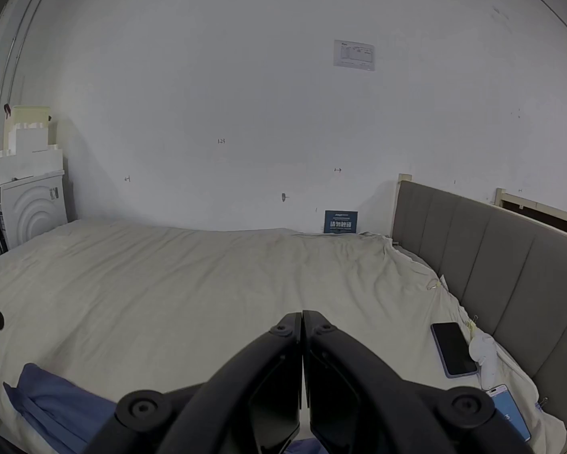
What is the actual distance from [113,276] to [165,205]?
26.55 inches

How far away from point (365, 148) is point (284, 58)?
64.8 cm

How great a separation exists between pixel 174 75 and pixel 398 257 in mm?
1460

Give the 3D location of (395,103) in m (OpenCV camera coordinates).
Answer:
(0.585, -0.659, 0.997)

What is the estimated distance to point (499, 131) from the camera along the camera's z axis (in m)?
0.951

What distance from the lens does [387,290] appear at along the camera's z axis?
2.049ft

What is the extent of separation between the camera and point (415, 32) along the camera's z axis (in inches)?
32.97

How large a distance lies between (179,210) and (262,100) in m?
0.764

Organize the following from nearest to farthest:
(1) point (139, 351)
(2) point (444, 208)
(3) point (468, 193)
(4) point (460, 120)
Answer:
(1) point (139, 351), (2) point (444, 208), (4) point (460, 120), (3) point (468, 193)

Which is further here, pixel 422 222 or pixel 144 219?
pixel 144 219

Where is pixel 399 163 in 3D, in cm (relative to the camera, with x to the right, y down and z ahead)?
(62.8, -34.2, 109.4)

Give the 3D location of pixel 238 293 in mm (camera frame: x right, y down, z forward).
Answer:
(-132, 192, 637)

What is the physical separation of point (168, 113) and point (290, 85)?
0.697 m

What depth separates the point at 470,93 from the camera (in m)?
0.909

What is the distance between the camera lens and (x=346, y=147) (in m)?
1.094

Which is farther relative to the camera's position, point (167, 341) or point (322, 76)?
point (322, 76)

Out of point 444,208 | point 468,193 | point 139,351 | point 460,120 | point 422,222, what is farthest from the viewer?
point 468,193

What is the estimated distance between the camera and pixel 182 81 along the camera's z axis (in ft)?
3.351

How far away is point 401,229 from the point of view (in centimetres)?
97.0

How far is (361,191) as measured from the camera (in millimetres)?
1156

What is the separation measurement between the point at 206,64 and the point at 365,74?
2.808 ft

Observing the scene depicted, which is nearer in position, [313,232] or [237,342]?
[237,342]

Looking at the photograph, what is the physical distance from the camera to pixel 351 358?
0.217 feet
